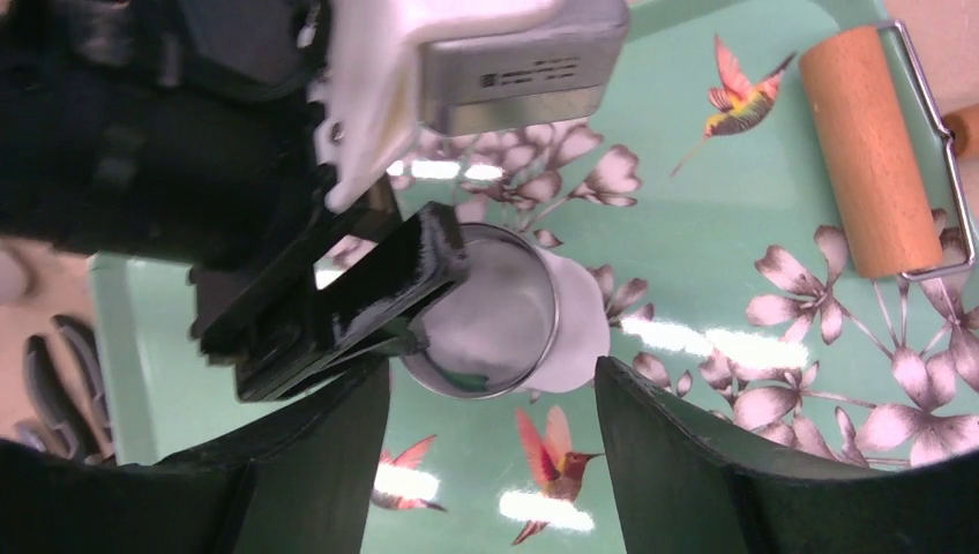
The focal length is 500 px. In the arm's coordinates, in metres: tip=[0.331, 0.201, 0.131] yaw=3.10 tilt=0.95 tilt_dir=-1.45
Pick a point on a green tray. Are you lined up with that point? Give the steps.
Green tray: at (681, 239)
Spot straight below the gripper: (542, 361)
Gap right in the image ≈ 0.070 m
Gap up in the image ≈ 0.060 m
Image right, in the arm's axes = (cos(yaw), sin(yaw)) = (cos(3.10), sin(3.10)) = (-0.999, 0.042)
Image up, in the arm's axes = (-sin(yaw), cos(yaw)) = (-0.042, -0.999)
Move = gap right × image right + gap up × image up = 0.070 × (-0.999, 0.042) + 0.060 × (-0.042, -0.999) = (-0.072, -0.057) m
Goal = tip + move = (0.331, 0.201) + (-0.072, -0.057) = (0.259, 0.144) m
Length of the move = √((-0.072)² + (-0.057)²) = 0.092 m
Lined up (within 0.02 m)? 0.092 ≥ 0.02, so no
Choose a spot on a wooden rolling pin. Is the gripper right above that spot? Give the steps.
Wooden rolling pin: at (865, 141)
Spot straight below the gripper: (542, 361)
Gap right in the image ≈ 0.142 m
Gap up in the image ≈ 0.093 m
Image right, in the arm's axes = (cos(yaw), sin(yaw)) = (cos(3.10), sin(3.10)) = (-0.999, 0.042)
Image up, in the arm's axes = (-sin(yaw), cos(yaw)) = (-0.042, -0.999)
Move = gap right × image right + gap up × image up = 0.142 × (-0.999, 0.042) + 0.093 × (-0.042, -0.999) = (-0.146, -0.087) m
Goal = tip + move = (0.331, 0.201) + (-0.146, -0.087) = (0.185, 0.114) m
Length of the move = √((-0.146)² + (-0.087)²) = 0.170 m
Lined up (within 0.02 m)? 0.170 ≥ 0.02, so no
